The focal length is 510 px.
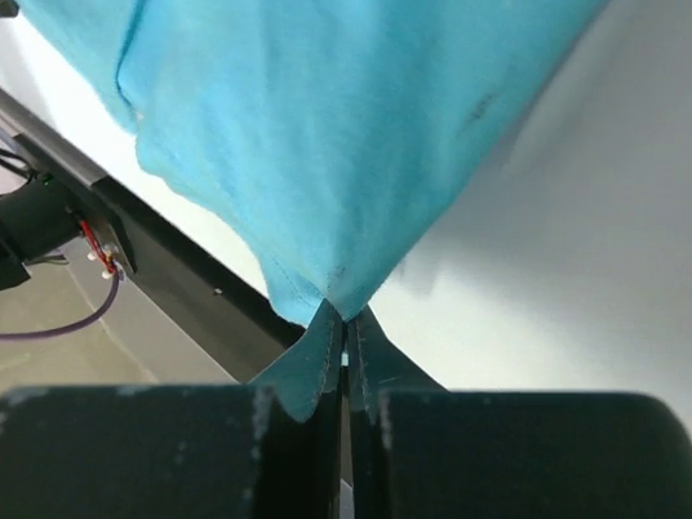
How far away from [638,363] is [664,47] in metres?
0.087

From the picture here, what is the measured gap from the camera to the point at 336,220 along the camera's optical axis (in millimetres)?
157

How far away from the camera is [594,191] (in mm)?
114

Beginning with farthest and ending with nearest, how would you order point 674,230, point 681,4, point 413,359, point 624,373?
point 413,359
point 624,373
point 674,230
point 681,4

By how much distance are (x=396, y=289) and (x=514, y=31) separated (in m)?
0.112

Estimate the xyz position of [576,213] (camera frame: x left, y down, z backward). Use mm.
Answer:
(-58, -12, -120)

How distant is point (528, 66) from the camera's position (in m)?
0.110

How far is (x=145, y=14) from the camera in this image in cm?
18.3

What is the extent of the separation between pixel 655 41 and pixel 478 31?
0.129 feet

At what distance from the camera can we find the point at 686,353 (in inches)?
4.79

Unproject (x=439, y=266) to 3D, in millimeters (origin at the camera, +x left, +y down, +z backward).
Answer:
(-33, 1, -169)

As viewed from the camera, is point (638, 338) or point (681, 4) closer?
point (681, 4)

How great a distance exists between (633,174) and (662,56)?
0.086ft

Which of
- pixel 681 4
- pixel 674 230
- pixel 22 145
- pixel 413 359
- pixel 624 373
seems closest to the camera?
pixel 681 4

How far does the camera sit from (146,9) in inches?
7.16

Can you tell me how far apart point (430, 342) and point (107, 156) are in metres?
0.293

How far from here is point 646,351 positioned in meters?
0.130

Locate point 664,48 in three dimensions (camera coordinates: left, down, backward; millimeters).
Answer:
(-60, -40, -87)

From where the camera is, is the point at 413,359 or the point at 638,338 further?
the point at 413,359

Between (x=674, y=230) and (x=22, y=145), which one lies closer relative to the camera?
(x=674, y=230)

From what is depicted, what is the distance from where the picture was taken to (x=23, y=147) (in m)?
0.496

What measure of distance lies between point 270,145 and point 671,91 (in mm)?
121

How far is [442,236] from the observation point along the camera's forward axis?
0.524 feet
